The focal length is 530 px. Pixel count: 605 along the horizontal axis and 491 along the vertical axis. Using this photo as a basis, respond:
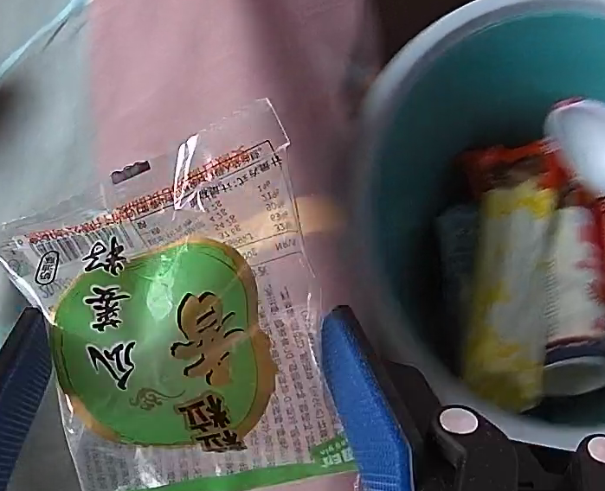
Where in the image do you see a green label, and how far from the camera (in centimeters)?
(162, 337), 10.9 centimeters

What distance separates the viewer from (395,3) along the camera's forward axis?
2.825ft

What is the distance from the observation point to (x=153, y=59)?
0.258 meters

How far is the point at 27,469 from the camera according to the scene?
21.3cm

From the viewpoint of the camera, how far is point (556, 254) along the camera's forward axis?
304mm

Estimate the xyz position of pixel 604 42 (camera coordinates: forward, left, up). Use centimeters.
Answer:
(26.2, -18.5, 10.9)

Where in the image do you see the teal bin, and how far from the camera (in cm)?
[404,164], 30.0 cm

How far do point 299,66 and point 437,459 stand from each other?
8.18 inches

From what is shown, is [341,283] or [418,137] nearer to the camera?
[341,283]

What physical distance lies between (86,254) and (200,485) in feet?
0.192

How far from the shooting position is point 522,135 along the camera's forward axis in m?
0.348

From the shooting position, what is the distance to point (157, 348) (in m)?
0.108

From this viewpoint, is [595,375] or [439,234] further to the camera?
[439,234]

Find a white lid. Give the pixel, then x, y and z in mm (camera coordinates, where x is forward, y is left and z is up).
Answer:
(595,147), at (320, -203, 59)

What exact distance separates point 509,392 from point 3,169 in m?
0.318

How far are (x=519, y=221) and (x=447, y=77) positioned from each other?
0.099 metres

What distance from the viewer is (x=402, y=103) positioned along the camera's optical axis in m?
0.271

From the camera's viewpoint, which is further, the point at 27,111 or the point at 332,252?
the point at 27,111

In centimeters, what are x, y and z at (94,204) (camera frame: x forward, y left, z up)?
(11.6, 4.8, 0.9)

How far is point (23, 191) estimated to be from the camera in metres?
0.269
